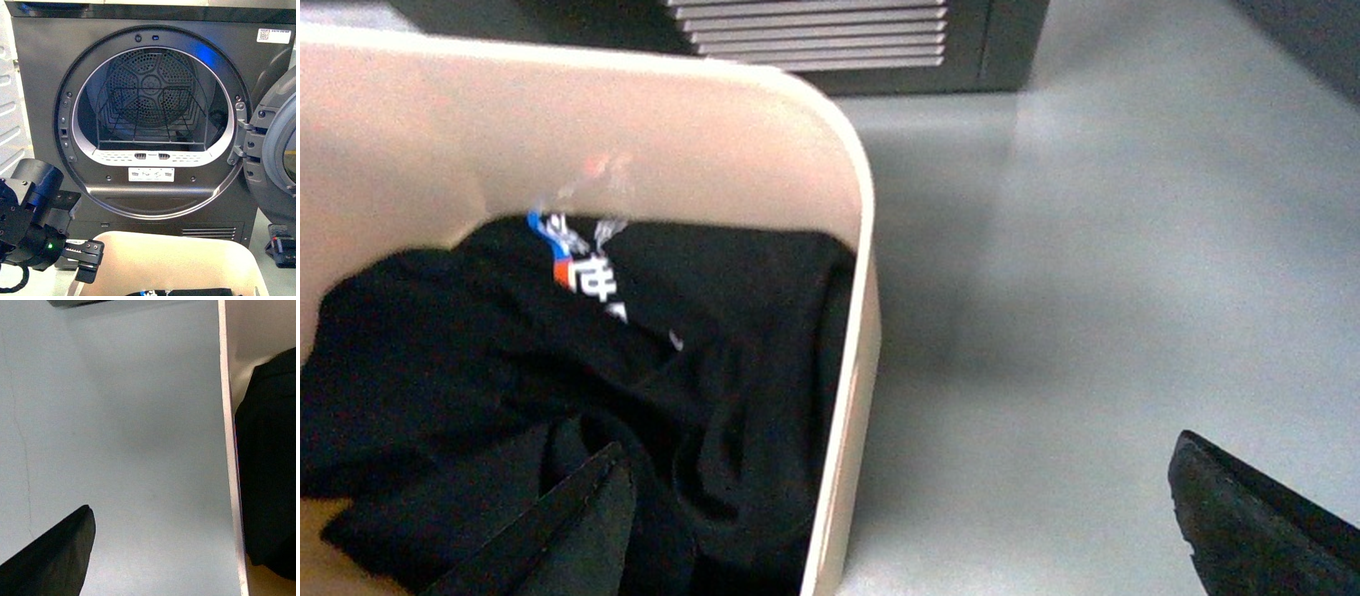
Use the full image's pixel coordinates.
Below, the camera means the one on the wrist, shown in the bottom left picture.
depth from camera for the pale grey floor @ x=96, y=431
372 millimetres.
does pixel x=60, y=340 sit closer to the lens than pixel x=76, y=513 does
No.
Tell me how far it is between pixel x=271, y=481 and the pale grey floor @ x=96, y=431.
177 millimetres.
From this vantage point, how far off is pixel x=173, y=442?
353 millimetres.
